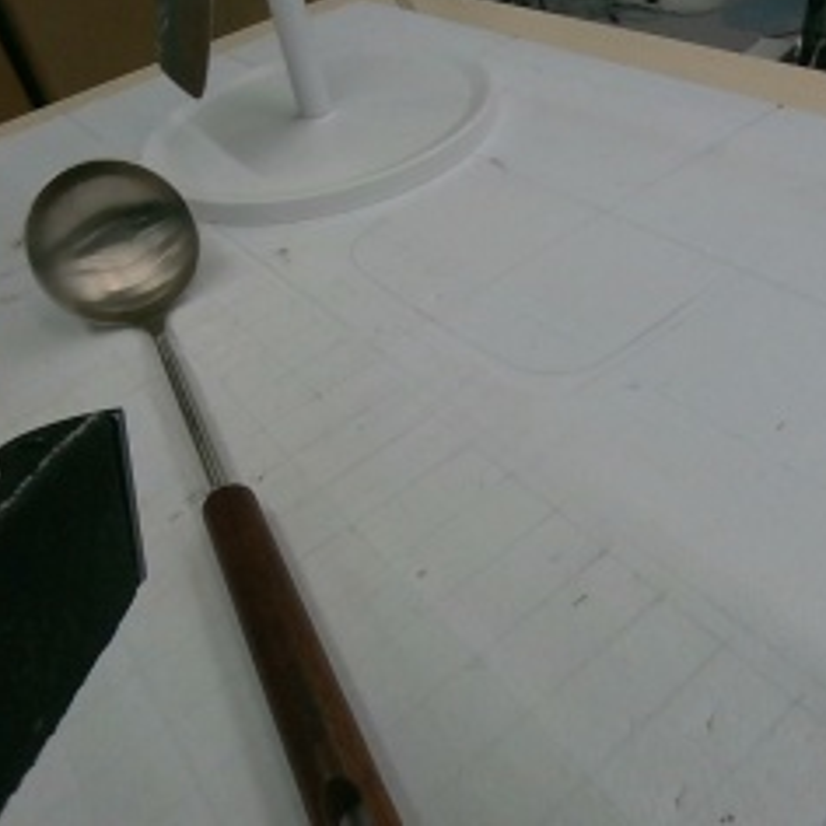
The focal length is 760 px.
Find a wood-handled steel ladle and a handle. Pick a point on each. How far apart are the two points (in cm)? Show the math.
Wood-handled steel ladle: at (110, 225), depth: about 32.2 cm
Handle: at (337, 775), depth: about 16.2 cm
Offset in the image plane: about 19.2 cm
Depth offset = 32.2 - 16.2 = 16.0 cm
Distance = sqrt(offset in the image plane^2 + depth offset^2) = sqrt(19.2^2 + 16.0^2) = 25.0 cm
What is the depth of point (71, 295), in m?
0.320
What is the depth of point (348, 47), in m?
0.540
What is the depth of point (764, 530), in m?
0.209
